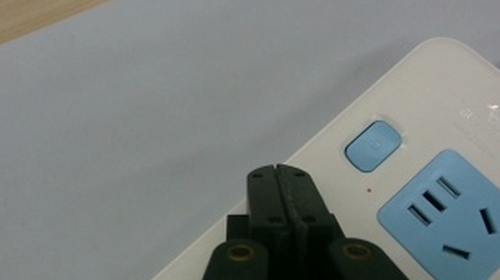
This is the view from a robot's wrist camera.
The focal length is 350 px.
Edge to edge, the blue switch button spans 1.1 centimetres.
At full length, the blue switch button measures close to 1.8 centimetres.
